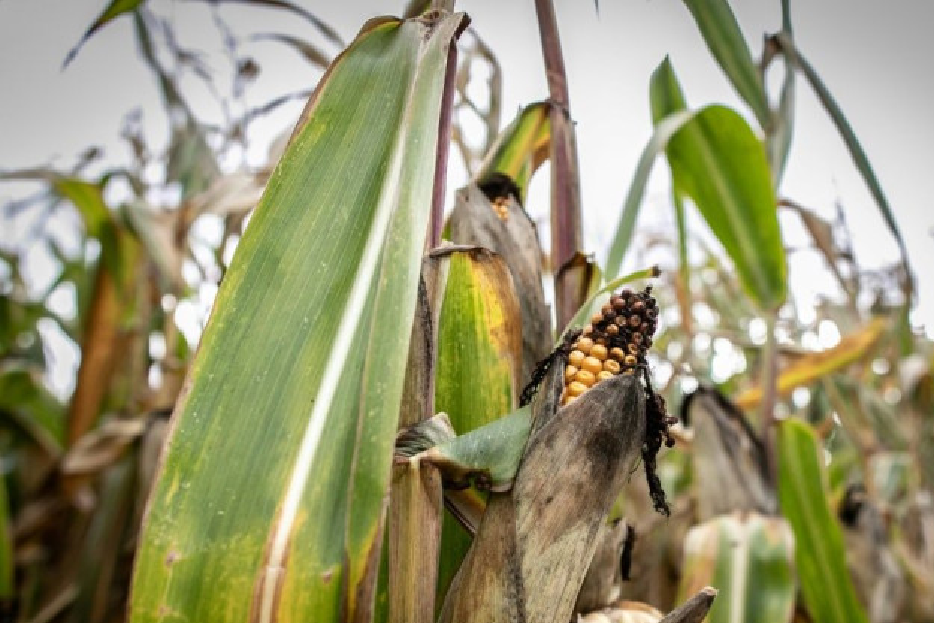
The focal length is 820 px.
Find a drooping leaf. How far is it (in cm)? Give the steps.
Position in the image: (845, 135)
Opposite edges: (785, 33), (901, 251)
Size in pixels = √((901 − 785)² + (251 − 33)²) = 247 px
Actual size ≈ 18.8 cm
Distance from the camera = focal length × actual size ÷ size in pixels = 820 × 18.8 ÷ 247 = 62.4 cm
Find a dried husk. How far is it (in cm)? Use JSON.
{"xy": [534, 556], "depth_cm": 38.8}
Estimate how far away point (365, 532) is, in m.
0.342
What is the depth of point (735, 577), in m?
0.775
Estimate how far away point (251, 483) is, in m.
0.355
